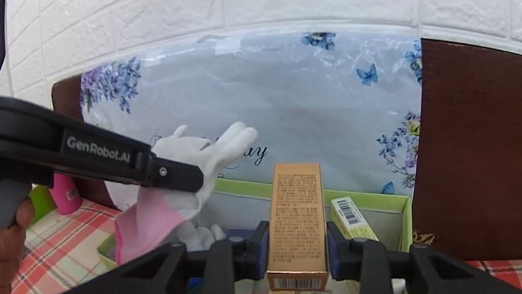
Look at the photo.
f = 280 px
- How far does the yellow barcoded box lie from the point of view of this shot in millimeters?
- It's roughly 244 millimeters from the lens.
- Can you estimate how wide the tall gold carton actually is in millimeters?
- Somewhere near 28 millimeters.
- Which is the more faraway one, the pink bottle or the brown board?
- The pink bottle is further away.
